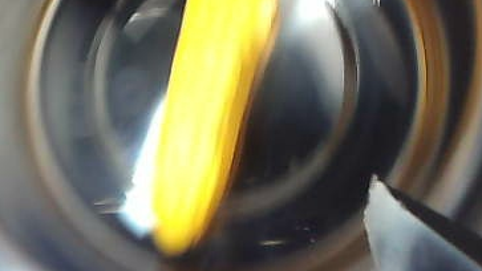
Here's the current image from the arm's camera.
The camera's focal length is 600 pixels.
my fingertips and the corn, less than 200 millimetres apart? Yes
